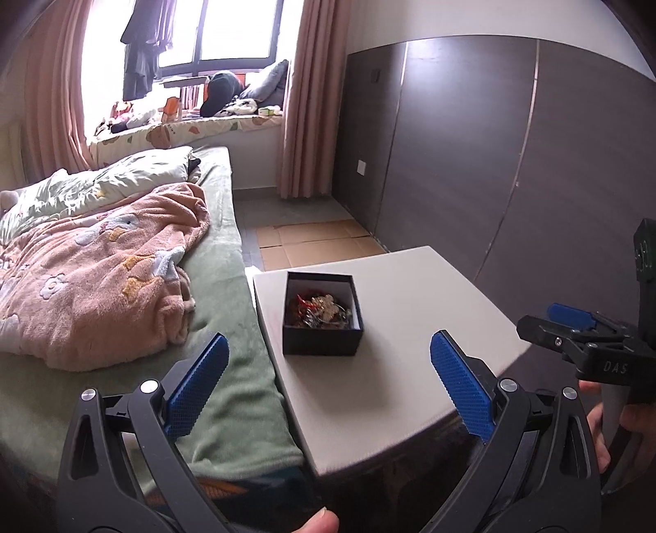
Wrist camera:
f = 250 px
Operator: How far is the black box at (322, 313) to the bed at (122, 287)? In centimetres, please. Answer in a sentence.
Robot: From the black box at (322, 313) to the bed at (122, 287) it is 30.9 cm.
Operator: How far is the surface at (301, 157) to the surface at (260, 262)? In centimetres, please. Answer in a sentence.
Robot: From the surface at (301, 157) to the surface at (260, 262) it is 87.3 cm.
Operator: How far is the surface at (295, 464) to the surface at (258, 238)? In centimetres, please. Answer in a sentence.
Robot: From the surface at (295, 464) to the surface at (258, 238) it is 131.5 cm.
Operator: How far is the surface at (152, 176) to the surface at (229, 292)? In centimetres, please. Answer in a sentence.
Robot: From the surface at (152, 176) to the surface at (229, 292) it is 60.4 cm.
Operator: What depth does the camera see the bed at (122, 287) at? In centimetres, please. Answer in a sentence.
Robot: Along the camera's viewing axis, the bed at (122, 287) is 27.9 cm out.
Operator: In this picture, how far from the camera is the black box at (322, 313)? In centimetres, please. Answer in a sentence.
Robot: The image puts the black box at (322, 313) at a depth of 36.4 cm.
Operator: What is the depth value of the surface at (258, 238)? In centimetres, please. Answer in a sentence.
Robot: In camera coordinates, the surface at (258, 238) has a depth of 142.3 cm.
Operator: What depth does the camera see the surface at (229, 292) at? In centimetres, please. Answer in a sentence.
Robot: The depth of the surface at (229, 292) is 42.6 cm.
